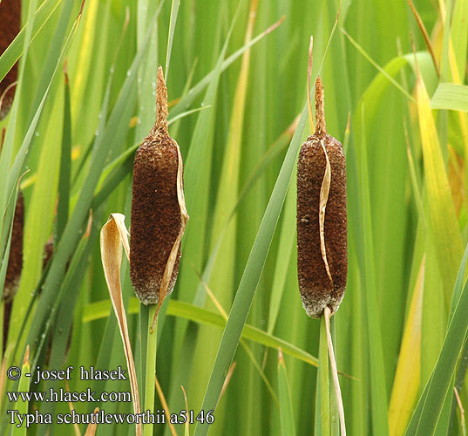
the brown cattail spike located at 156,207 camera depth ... 45.9 centimeters
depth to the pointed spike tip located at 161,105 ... 45.3 centimeters
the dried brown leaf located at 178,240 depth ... 46.1 centimeters
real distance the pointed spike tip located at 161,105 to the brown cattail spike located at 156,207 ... 5.0 centimeters
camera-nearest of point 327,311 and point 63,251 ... Point 327,311
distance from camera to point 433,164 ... 67.5 centimeters
